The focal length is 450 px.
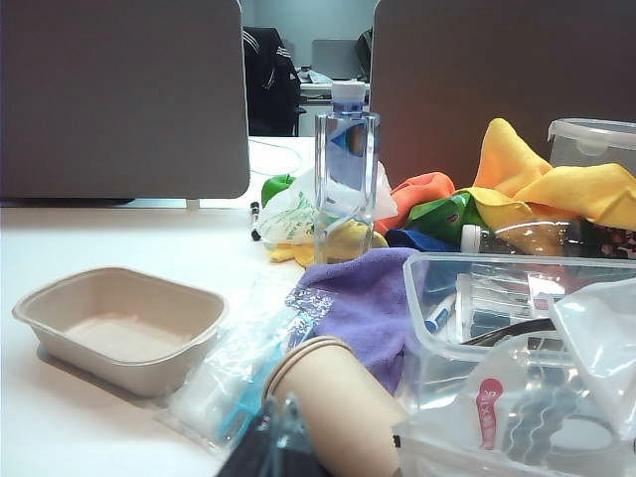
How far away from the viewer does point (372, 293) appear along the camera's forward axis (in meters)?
0.440

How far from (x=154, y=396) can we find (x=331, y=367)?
6.06 inches

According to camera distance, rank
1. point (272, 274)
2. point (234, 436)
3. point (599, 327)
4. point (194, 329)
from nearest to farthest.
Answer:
point (599, 327)
point (234, 436)
point (194, 329)
point (272, 274)

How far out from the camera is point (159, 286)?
1.452 feet

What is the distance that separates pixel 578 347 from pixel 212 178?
641 millimetres

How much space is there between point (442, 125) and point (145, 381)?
0.581m

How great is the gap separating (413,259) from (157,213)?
528 millimetres

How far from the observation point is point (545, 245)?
500mm

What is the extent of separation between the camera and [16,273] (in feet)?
1.796

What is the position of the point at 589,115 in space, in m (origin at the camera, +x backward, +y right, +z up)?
(-0.726, 0.422, 0.199)

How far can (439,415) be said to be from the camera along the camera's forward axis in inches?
9.55

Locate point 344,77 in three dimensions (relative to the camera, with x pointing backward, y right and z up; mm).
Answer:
(-3648, 144, 1314)

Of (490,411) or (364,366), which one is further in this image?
(364,366)

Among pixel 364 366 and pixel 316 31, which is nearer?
pixel 364 366

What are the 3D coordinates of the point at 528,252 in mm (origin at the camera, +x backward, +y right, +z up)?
(-511, 228, -15)

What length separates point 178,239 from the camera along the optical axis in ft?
2.144

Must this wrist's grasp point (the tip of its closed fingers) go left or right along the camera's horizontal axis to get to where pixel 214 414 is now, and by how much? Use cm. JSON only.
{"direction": "left", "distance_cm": 7.1}

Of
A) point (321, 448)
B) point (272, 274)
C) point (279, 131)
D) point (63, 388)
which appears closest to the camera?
point (321, 448)

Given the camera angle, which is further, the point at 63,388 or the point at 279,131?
the point at 279,131

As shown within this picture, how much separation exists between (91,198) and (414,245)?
0.600 m

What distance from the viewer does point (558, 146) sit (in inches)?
22.49

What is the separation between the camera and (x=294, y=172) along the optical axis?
3.389 feet

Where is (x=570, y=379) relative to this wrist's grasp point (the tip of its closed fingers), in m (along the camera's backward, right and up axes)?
(-0.133, 0.132, -0.032)

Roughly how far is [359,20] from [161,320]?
384.6cm

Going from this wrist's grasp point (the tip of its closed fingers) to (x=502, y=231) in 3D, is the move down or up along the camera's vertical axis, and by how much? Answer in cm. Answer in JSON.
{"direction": "up", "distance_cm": 4.8}

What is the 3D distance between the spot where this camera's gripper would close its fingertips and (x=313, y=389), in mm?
199

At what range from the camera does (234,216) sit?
29.67 inches
